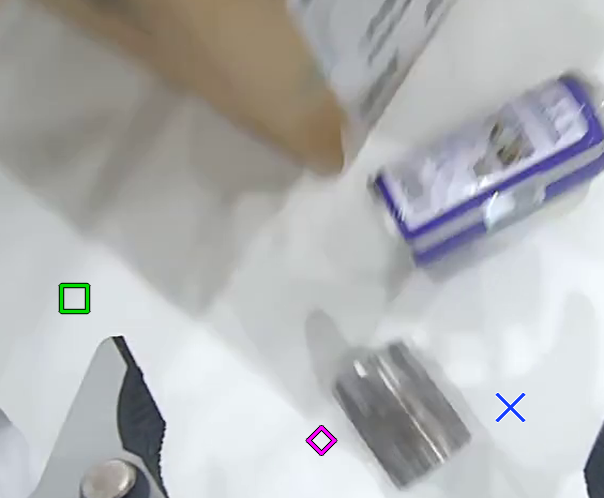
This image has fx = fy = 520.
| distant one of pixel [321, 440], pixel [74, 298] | pixel [74, 298] |
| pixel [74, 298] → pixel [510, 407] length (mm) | 235 |
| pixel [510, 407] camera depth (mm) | 211 |
